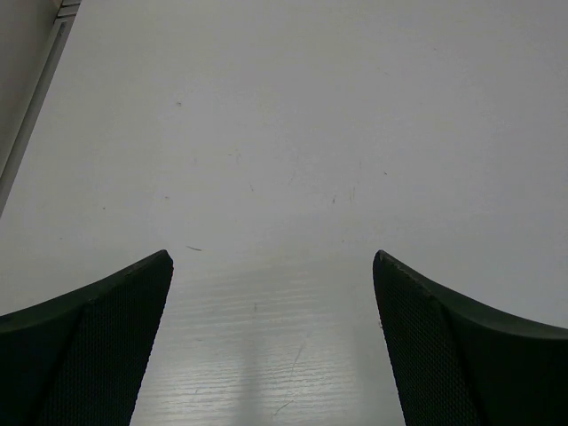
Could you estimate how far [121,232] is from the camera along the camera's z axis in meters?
0.27

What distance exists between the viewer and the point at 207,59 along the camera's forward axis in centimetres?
37.6

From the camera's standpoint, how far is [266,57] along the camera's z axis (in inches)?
14.48

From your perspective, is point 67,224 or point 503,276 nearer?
point 503,276

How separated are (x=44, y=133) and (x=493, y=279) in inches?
16.14

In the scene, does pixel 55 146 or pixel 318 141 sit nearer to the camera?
pixel 318 141

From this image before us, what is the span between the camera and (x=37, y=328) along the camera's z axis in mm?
69

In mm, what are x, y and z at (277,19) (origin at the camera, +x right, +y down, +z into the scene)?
(-8, -229, 403)

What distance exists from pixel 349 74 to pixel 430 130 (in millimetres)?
101

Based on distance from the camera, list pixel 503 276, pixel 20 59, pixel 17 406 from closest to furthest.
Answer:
pixel 17 406, pixel 503 276, pixel 20 59

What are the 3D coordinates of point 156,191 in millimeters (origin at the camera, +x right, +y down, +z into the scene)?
(-106, -21, 291)

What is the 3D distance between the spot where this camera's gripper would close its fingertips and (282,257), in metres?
0.10

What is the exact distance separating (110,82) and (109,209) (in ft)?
0.56

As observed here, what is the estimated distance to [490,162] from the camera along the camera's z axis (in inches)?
10.76

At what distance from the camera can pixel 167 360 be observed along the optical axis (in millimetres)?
222

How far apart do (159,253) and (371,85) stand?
0.895 ft

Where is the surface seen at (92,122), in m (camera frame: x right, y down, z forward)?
(-0.189, -0.092, 0.341)

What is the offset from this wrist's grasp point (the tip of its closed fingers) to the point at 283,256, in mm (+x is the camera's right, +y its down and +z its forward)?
(6, 12, 101)

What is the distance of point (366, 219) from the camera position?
259mm

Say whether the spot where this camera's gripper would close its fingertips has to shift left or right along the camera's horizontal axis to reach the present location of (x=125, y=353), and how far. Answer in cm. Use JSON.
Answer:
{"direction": "left", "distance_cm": 4.2}

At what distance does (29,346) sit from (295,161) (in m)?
0.24

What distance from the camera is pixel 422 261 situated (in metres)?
0.24

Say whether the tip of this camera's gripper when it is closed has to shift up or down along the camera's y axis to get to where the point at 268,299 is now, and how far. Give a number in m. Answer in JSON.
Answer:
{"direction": "down", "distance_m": 0.040}

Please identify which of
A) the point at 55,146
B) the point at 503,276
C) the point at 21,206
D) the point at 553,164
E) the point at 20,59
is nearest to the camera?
the point at 503,276

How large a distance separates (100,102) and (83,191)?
11.3cm

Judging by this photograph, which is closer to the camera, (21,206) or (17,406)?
(17,406)

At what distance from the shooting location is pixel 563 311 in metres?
0.21
